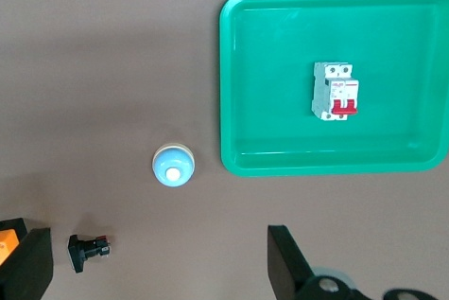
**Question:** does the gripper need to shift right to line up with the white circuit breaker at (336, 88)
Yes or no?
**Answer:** yes

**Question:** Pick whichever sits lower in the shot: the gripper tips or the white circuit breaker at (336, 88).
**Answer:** the gripper tips

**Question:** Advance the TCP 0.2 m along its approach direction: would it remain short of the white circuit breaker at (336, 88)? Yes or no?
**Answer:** yes

